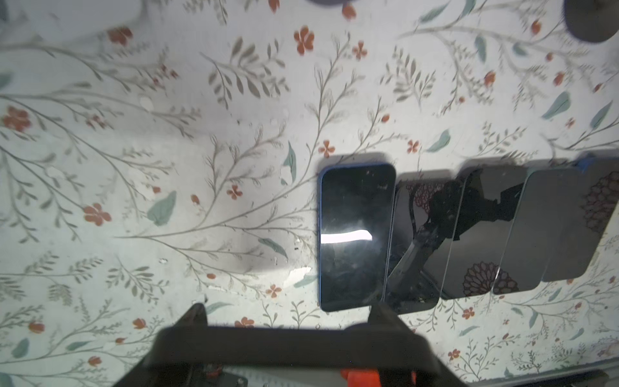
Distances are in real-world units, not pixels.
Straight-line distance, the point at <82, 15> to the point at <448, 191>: 12 inches.
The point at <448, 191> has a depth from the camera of 8 inches.
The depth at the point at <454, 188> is 8 inches.
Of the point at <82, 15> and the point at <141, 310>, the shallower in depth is the point at <82, 15>.
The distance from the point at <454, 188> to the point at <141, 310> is 12 inches.
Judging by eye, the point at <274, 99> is 7 inches from the camera.
